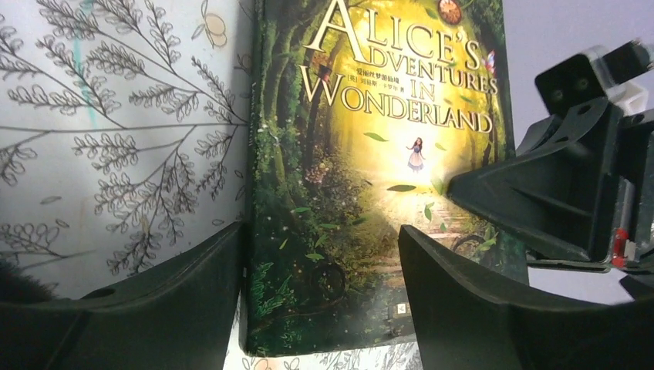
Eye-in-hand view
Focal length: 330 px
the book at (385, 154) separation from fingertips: 4.8 cm
